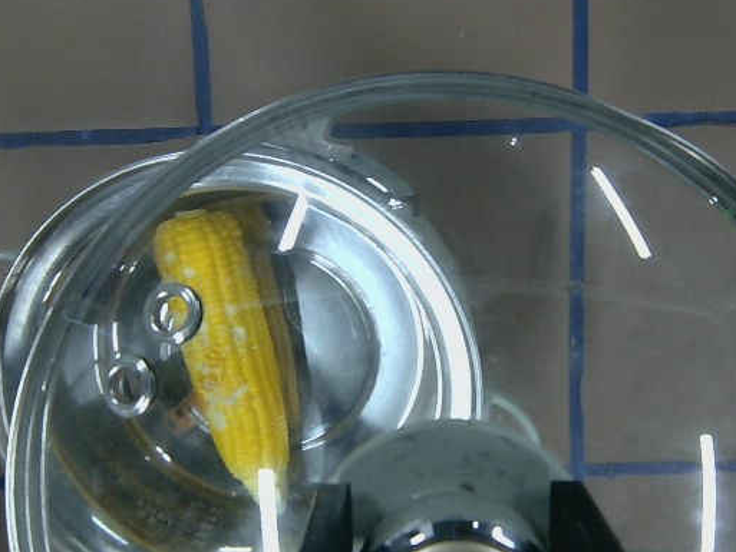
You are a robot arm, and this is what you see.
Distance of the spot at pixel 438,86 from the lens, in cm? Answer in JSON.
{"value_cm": 18.8}
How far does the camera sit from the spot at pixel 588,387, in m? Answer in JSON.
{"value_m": 0.446}
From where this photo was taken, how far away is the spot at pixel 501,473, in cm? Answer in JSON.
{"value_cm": 15.2}
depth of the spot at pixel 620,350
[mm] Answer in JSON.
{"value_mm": 441}
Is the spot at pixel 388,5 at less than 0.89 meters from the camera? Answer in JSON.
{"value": true}
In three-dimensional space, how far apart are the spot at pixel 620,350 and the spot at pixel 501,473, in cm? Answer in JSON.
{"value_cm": 32.1}
